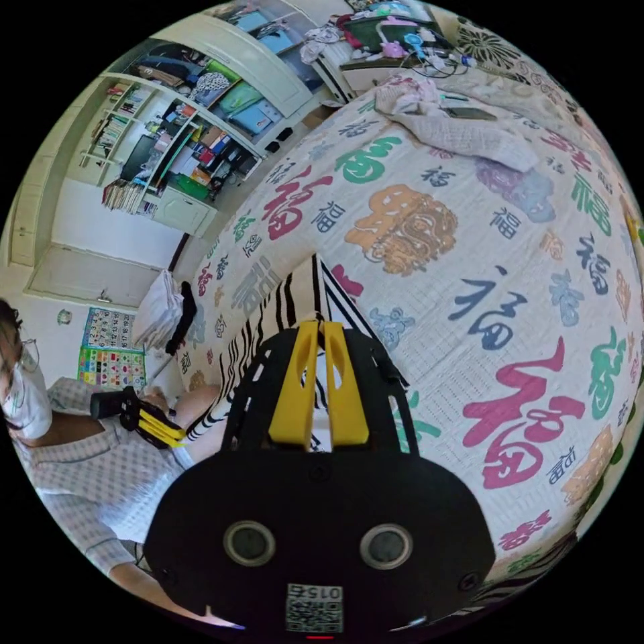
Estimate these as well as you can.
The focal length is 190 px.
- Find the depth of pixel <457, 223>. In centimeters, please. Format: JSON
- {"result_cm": 21.8}
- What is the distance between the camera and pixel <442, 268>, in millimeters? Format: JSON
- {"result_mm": 229}
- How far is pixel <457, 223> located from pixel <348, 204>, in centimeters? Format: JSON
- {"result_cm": 20.3}
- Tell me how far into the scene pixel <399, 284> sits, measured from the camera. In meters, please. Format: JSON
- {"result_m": 0.259}
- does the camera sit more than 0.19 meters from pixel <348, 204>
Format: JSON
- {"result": true}
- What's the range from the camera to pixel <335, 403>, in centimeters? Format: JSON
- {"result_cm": 6.9}
